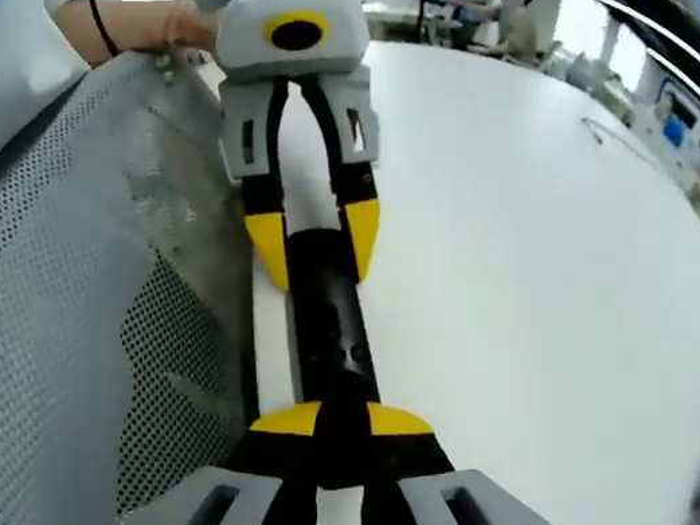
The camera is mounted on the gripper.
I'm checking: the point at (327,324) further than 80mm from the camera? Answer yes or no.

yes

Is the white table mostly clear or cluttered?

The white table is mostly clear.

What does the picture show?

Two grippers with yellow-tipped fingers are at either end of a black, elongated object over a white table, with a grey perforated mesh material on the left.

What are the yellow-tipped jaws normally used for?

They are used for gripping and holding objects.

